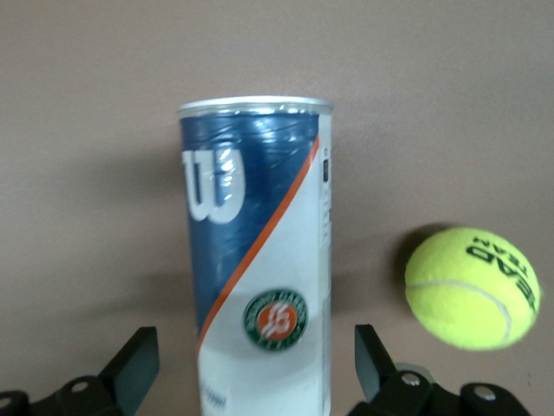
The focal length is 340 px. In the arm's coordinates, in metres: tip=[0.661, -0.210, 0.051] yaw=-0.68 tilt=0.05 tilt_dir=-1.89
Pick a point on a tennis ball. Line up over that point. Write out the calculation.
Tennis ball: pixel (471, 288)
Spot straight below the gripper: (256, 331)
Offset right in the image ≈ 0.106 m
Offset up in the image ≈ 0.019 m
Image right, in the arm's axes = (cos(yaw), sin(yaw)) = (cos(-0.68), sin(-0.68)) = (0.778, -0.629)
Image up, in the arm's axes = (-sin(yaw), cos(yaw)) = (0.629, 0.778)
Move = offset right * image right + offset up * image up = 0.106 * (0.778, -0.629) + 0.019 * (0.629, 0.778) = (0.094, -0.052) m
New position = tip + move = (0.661, -0.210) + (0.094, -0.052) = (0.755, -0.262) m
Distance to move = sqrt(0.094^2 + (-0.052)^2) = 0.107 m
Lined up before the move (within 0.02 m)? 0.107 >= 0.02, so no
